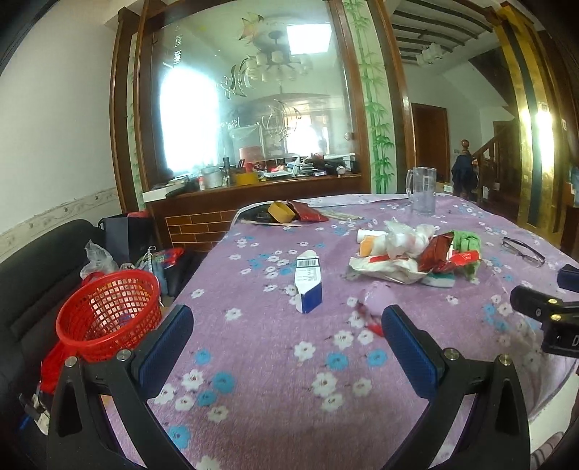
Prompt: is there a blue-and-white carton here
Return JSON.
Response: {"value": true}

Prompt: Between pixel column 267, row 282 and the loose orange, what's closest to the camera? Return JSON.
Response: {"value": null}

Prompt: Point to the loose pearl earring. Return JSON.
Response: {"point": null}

